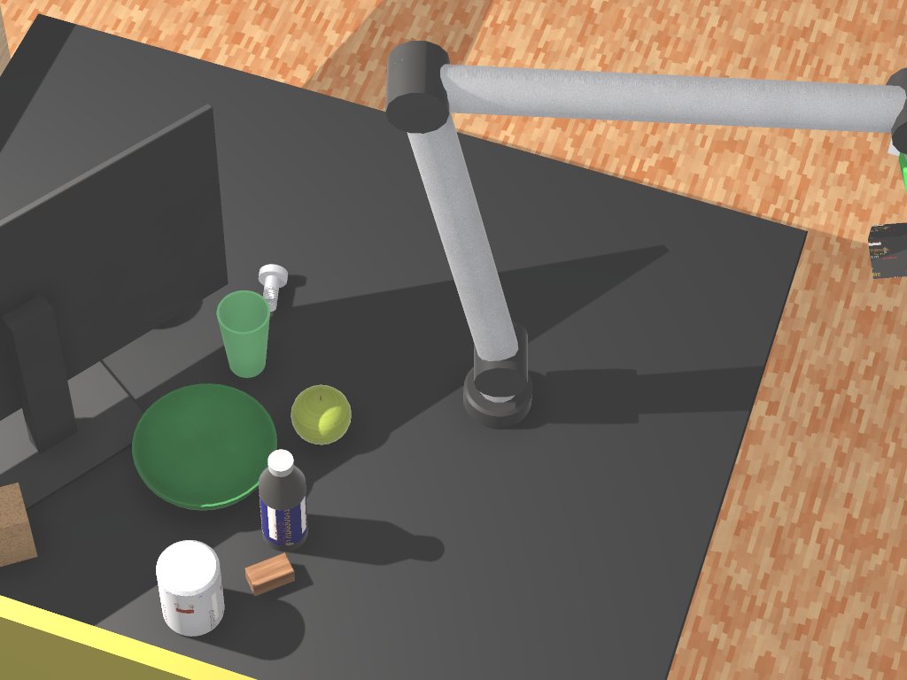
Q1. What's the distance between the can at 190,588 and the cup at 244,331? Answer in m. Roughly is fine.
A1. roughly 0.4 m

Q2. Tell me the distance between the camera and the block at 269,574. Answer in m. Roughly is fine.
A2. roughly 2.7 m

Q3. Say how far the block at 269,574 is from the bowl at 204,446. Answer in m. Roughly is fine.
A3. roughly 0.2 m

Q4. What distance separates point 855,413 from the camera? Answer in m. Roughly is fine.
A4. roughly 4.0 m

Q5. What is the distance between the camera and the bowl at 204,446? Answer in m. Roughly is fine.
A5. roughly 2.8 m

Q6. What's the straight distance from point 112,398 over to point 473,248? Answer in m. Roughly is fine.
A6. roughly 0.6 m

